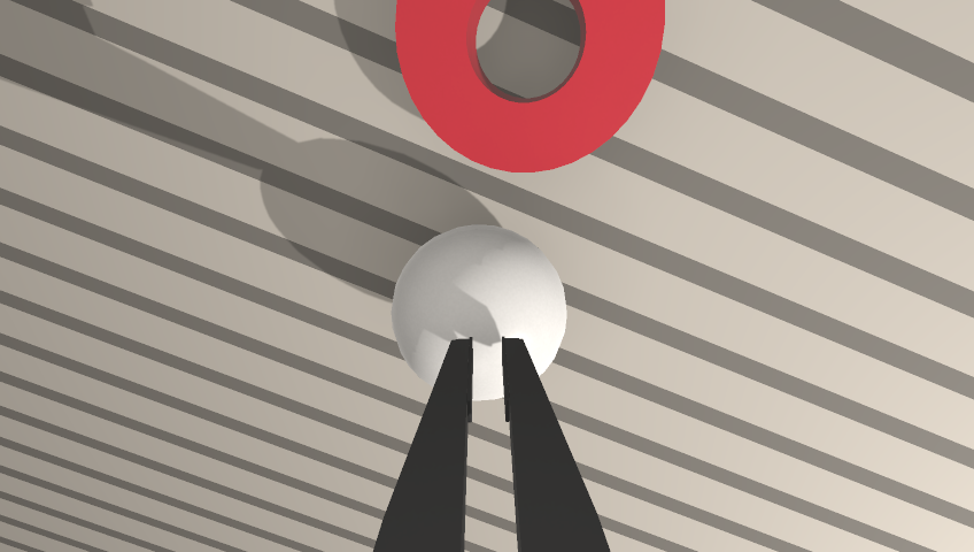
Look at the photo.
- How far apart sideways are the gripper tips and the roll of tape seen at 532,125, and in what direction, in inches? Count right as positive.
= 0.5
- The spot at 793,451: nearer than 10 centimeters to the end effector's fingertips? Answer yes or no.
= No
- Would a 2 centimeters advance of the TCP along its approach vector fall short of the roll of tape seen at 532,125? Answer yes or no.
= Yes
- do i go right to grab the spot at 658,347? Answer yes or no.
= Yes
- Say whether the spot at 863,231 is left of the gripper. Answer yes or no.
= No
